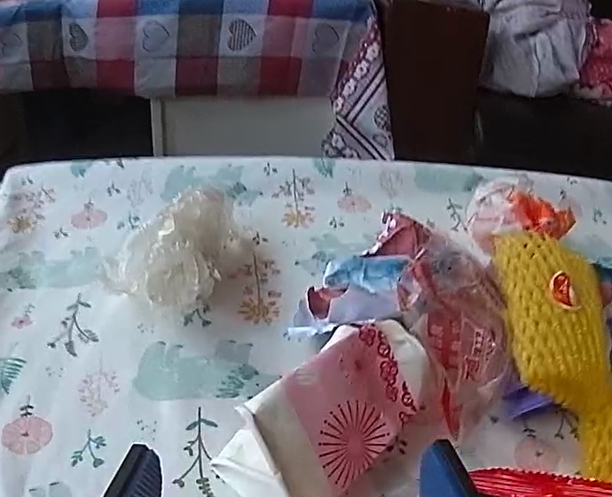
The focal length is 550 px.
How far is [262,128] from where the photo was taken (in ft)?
3.489

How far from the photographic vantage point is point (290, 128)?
1.061 m

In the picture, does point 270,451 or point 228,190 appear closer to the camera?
point 270,451

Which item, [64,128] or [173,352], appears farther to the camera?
[64,128]

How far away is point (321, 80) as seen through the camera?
999 mm

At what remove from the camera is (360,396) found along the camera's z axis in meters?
0.204

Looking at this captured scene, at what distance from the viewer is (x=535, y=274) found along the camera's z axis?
0.229 metres

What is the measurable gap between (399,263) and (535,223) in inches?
4.29

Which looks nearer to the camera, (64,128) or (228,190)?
(228,190)

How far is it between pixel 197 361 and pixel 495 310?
14.0 cm

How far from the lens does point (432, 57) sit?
0.927 metres

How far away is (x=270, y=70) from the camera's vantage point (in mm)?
979

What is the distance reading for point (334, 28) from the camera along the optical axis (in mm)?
937

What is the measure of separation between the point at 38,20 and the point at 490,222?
36.50 inches

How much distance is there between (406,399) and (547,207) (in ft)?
0.618

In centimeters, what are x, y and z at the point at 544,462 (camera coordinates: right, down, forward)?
(11.0, 9.5, 21.9)

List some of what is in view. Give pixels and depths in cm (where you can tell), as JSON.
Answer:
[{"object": "black armchair", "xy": [543, 128], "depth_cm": 100.3}, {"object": "floral table", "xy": [140, 423], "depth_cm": 22.1}, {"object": "checked-cloth table", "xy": [122, 43], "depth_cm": 91.4}, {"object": "clear crumpled bag", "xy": [179, 253]}]

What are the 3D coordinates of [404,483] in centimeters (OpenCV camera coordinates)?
(4.1, 9.6, 20.7)
